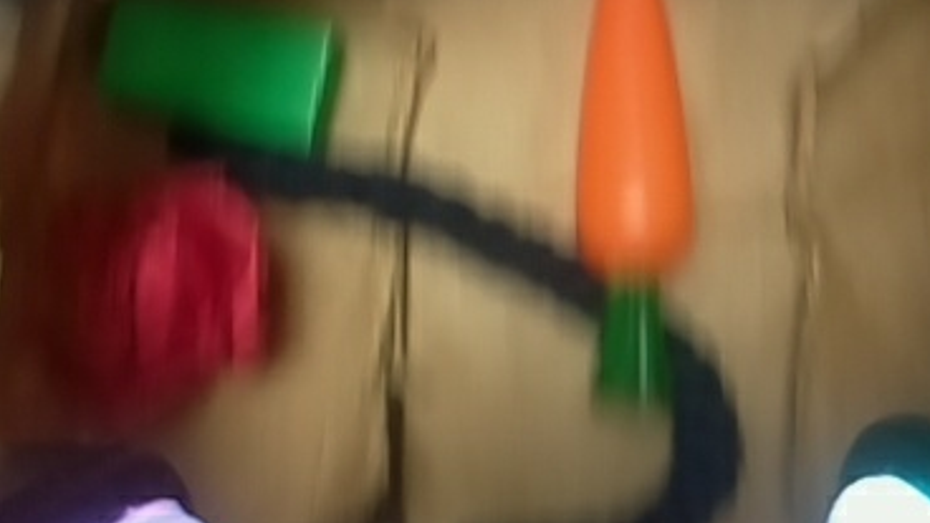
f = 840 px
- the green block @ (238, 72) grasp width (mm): 34
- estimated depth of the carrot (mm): 200
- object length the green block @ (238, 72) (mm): 61
